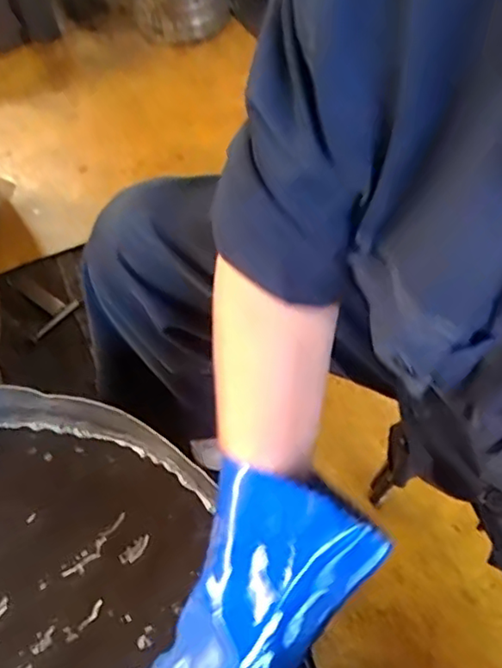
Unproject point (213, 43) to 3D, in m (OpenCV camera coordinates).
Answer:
(-0.087, -0.671, 1.455)

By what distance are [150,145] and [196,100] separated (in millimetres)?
173

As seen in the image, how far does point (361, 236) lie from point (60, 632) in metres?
0.381

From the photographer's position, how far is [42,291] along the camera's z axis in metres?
1.031

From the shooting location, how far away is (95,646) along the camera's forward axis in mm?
463

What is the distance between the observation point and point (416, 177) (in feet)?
0.930

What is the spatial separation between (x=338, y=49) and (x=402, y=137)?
45 millimetres

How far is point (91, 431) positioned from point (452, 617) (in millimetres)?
504

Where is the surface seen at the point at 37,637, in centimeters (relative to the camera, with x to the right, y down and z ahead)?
(-16.8, 23.9, 46.9)

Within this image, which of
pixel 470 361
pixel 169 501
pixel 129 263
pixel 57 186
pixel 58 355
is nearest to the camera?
pixel 470 361

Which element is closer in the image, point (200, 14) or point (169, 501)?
point (169, 501)

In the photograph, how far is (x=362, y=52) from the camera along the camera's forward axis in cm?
24.8

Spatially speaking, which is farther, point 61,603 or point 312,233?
point 61,603

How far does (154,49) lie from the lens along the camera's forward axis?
1410 mm

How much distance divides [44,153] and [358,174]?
3.793 feet

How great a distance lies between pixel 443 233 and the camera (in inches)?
10.97

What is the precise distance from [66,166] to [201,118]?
30.2 centimetres

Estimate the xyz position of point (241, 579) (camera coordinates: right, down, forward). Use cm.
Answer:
(-0.6, 14.4, 35.6)

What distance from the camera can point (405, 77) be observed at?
250 mm

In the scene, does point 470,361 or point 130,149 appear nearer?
point 470,361

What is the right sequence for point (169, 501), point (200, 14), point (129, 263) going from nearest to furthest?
point (129, 263), point (169, 501), point (200, 14)

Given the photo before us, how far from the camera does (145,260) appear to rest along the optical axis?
472 mm

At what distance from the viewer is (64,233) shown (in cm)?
118.7
